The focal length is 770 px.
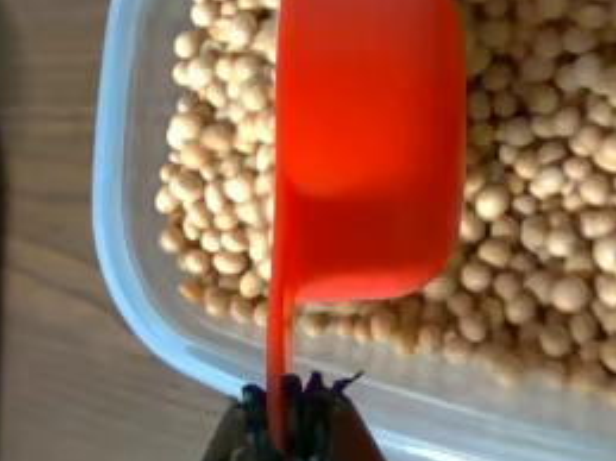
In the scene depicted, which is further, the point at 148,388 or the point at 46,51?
the point at 46,51

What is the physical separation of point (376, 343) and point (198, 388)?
117 mm

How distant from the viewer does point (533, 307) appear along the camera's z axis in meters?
0.158

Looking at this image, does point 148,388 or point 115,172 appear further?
point 148,388

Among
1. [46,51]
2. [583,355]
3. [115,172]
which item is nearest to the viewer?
[583,355]

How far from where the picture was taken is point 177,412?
27.3cm

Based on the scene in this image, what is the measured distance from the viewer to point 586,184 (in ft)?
0.493

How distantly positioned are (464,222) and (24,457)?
9.26 inches

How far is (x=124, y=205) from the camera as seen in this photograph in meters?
0.187

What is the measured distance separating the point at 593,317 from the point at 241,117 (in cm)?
8.8

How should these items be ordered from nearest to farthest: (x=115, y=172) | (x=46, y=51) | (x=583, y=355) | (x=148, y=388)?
(x=583, y=355) < (x=115, y=172) < (x=148, y=388) < (x=46, y=51)

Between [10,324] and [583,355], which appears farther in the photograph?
[10,324]

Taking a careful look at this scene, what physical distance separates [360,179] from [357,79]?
0.015 metres

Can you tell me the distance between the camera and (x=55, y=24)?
0.300 metres

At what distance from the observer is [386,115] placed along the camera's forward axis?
111mm

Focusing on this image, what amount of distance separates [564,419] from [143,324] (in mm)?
92

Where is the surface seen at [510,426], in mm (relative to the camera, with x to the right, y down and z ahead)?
(38, 37, 148)

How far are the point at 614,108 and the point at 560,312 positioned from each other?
0.136 feet

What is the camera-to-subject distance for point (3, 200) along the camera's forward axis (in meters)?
0.319

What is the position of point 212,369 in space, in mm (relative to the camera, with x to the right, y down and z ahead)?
(-21, 30, 169)

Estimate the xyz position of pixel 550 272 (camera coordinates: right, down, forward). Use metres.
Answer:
(0.048, 0.008, 0.157)

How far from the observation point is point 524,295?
0.519ft

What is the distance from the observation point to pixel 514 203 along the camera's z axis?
6.22 inches
